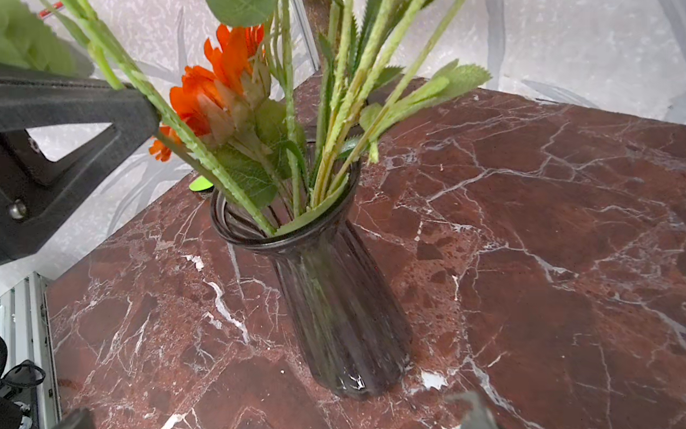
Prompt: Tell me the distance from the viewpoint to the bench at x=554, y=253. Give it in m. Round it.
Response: approx. 0.39 m

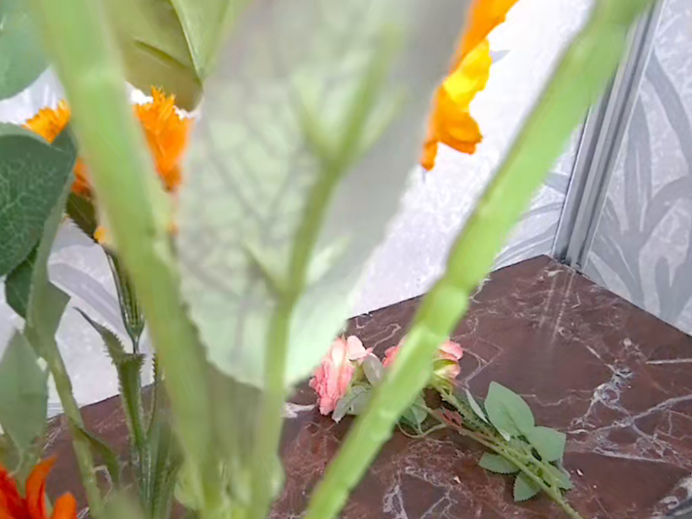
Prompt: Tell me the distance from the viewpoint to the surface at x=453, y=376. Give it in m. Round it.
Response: approx. 0.59 m

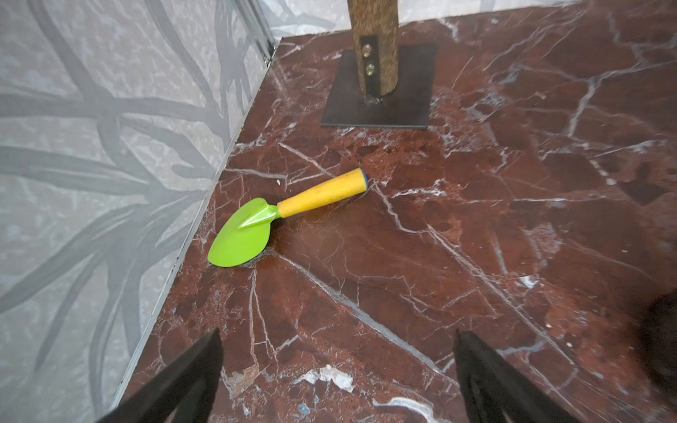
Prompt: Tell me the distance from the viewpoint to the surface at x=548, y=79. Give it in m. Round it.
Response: approx. 0.28 m

